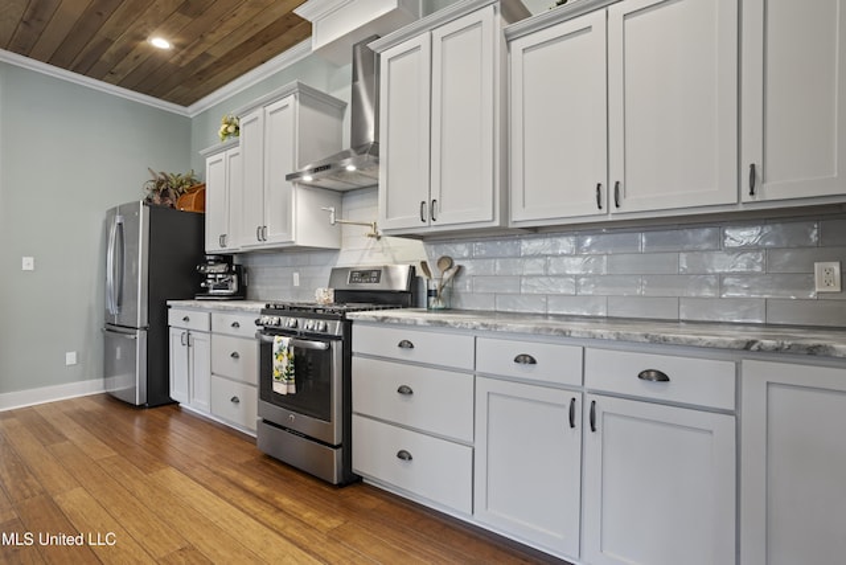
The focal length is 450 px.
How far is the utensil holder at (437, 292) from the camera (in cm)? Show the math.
Edge pixels: (439, 278), (439, 310)
Real span ~ 19.0 cm
Apparent span = 310 - 278 = 32 px
Distance = focal length * real span / apparent span = 450 * 19.0 / 32 = 267.2 cm
